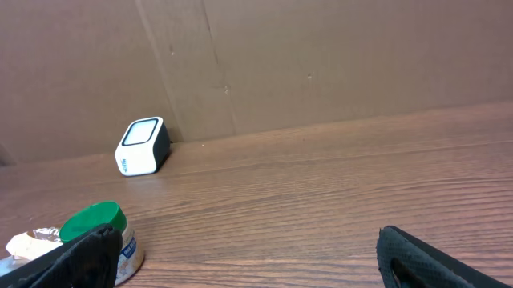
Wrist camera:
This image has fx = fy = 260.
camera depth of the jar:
12.2 inches
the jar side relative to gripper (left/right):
left
